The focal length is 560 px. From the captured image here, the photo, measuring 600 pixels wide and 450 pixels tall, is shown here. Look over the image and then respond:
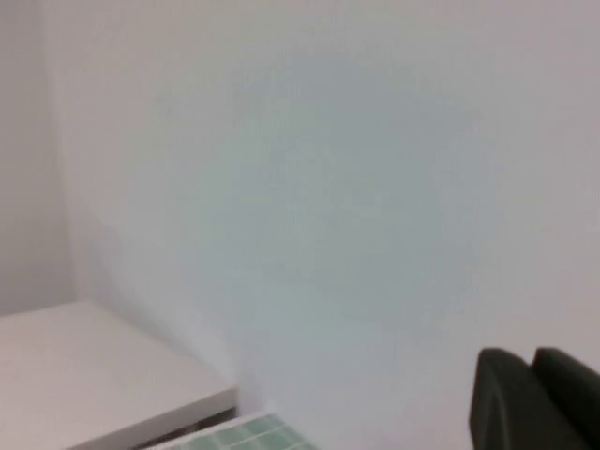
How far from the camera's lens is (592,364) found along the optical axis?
1.139 ft

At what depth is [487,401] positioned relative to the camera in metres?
0.104

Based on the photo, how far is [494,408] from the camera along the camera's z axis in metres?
0.097

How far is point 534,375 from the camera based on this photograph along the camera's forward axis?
102 millimetres

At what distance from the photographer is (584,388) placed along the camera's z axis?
0.095m

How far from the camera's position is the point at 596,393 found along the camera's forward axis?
9.3 cm
